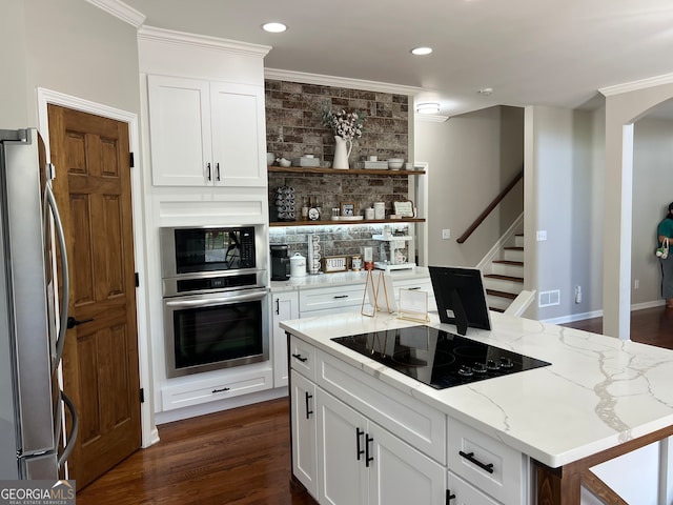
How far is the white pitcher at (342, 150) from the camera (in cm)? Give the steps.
Edges: (340, 136), (338, 169)
Real span ≈ 30.2 cm
Apparent span = √((340 - 338)² + (169 - 136)²) = 33 px
Focal length ≈ 500 px
Distance = focal length · real span / apparent span = 500 · 30.2 / 33 = 457.6 cm
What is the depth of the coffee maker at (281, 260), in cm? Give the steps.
Edges: (279, 244), (281, 281)
Real span ≈ 31.5 cm
Apparent span = √((281 - 279)² + (281 - 244)²) = 37 px
Distance = focal length · real span / apparent span = 500 · 31.5 / 37 = 425.7 cm
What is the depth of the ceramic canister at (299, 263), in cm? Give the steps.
Edges: (298, 252), (298, 277)
Real span ≈ 22.3 cm
Apparent span = 277 - 252 = 25 px
Distance = focal length · real span / apparent span = 500 · 22.3 / 25 = 446.0 cm
